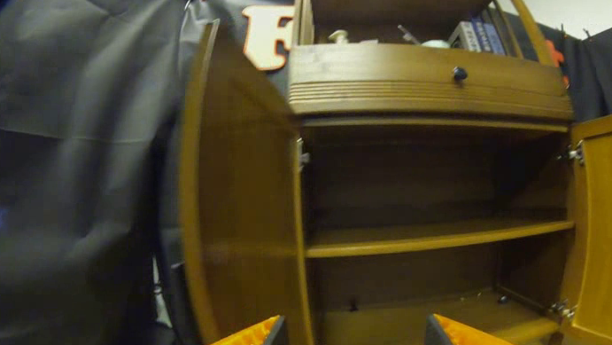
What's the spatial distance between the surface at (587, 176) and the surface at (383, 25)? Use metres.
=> 0.777 m
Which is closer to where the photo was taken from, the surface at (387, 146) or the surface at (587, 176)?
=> The surface at (587, 176)
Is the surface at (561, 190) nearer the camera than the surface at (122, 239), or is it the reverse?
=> The surface at (561, 190)
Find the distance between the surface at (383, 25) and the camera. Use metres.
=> 0.796 m
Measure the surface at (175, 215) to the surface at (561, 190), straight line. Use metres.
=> 0.938 m
